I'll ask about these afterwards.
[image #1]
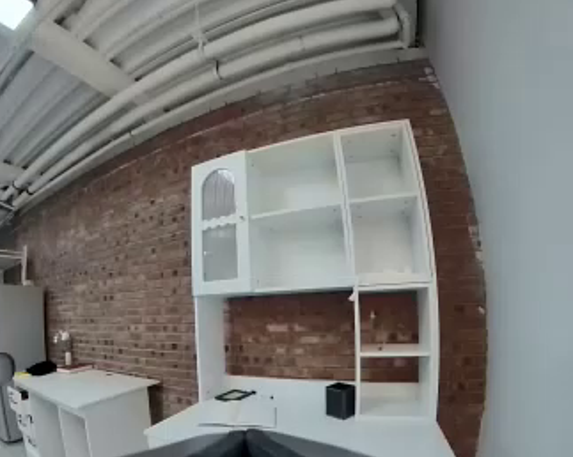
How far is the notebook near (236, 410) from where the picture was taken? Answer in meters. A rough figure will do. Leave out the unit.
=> 0.9
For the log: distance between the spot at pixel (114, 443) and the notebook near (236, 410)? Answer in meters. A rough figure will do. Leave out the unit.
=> 0.9
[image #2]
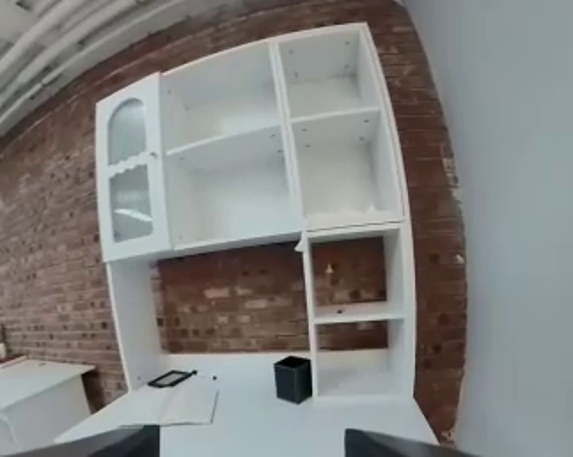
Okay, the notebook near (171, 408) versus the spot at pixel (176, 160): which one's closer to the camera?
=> notebook near (171, 408)
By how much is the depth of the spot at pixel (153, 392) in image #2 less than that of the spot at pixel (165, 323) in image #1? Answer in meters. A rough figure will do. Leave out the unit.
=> 0.8
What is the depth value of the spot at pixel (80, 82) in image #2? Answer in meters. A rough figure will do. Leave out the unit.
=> 1.4
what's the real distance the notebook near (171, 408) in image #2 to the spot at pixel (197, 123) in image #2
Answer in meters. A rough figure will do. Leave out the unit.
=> 1.1
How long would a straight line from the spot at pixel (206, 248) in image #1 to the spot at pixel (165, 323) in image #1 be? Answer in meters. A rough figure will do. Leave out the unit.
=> 0.7
